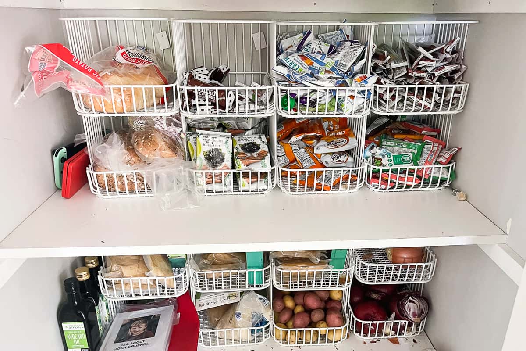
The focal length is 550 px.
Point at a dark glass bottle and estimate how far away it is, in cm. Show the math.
Location: (89, 292)
Edge pixels: (79, 266), (101, 335)
Size in pixels = sqrt((101 - 79)^2 + (335 - 266)^2) = 72 px
Physical size ≈ 19.2 cm
Distance = focal length * physical size / size in pixels = 550 * 19.2 / 72 = 146.7 cm
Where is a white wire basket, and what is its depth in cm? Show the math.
Location: (124, 35)
Edge pixels: (92, 17), (159, 115)
Size in pixels = sqrt((159 - 92)^2 + (115 - 17)^2) = 119 px
Physical size ≈ 32.1 cm
Distance = focal length * physical size / size in pixels = 550 * 32.1 / 119 = 148.4 cm
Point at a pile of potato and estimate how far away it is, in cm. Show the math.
Location: (308, 315)
Edge pixels: (274, 314), (342, 316)
Size in pixels = sqrt((342 - 274)^2 + (316 - 314)^2) = 68 px
Physical size ≈ 20.6 cm
Distance = focal length * physical size / size in pixels = 550 * 20.6 / 68 = 166.6 cm
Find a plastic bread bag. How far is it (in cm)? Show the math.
Location: (58, 73)
Edge pixels: (27, 70), (101, 78)
Size in pixels = sqrt((101 - 27)^2 + (78 - 70)^2) = 74 px
Physical size ≈ 17.6 cm
Distance = focal length * physical size / size in pixels = 550 * 17.6 / 74 = 130.8 cm
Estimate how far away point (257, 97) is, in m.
1.458
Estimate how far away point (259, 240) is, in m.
1.268
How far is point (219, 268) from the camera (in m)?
1.522
